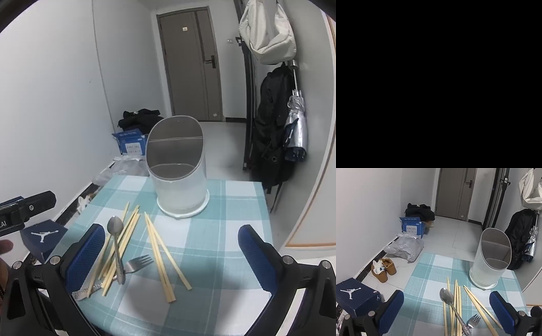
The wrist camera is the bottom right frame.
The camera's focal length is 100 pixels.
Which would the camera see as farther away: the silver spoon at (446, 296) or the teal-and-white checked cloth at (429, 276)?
The teal-and-white checked cloth.

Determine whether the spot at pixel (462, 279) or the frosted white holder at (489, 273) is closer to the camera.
The frosted white holder at (489, 273).

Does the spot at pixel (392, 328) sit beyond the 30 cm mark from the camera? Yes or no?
No.

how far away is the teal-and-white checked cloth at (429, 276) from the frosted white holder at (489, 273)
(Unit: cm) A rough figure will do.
19 cm.

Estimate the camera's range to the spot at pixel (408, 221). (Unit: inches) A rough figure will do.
49 in.

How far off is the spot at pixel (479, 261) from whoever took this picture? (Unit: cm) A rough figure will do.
27 cm.

